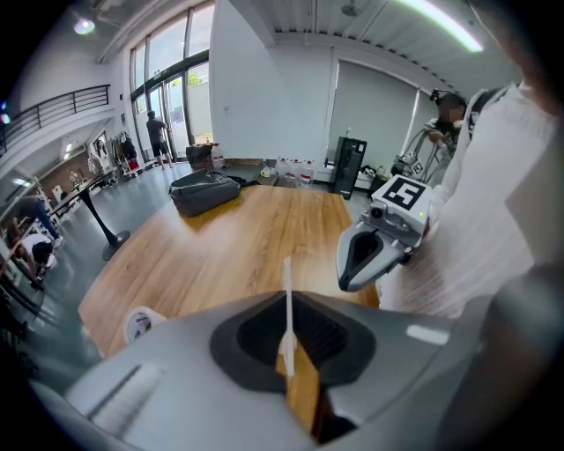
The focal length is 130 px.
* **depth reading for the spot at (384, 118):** 5.5 feet
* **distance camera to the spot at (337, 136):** 6.8 feet
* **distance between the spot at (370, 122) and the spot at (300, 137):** 4.4 feet
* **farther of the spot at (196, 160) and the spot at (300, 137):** The spot at (196, 160)
